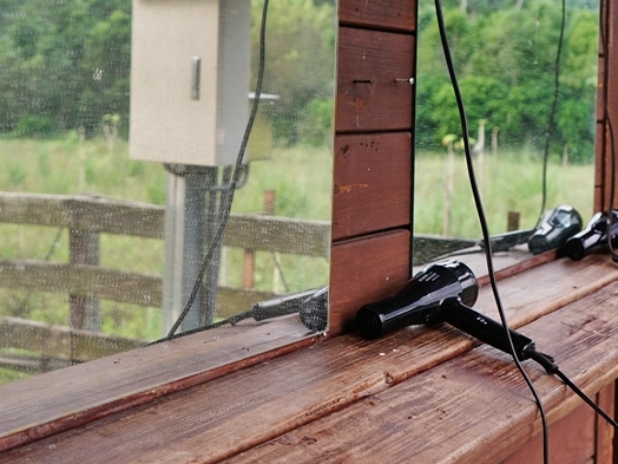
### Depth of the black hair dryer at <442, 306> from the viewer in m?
1.61 m

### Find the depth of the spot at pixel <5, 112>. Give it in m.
1.09 m

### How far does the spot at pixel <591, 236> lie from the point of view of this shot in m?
2.29 m

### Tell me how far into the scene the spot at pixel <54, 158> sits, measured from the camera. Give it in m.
1.13 m

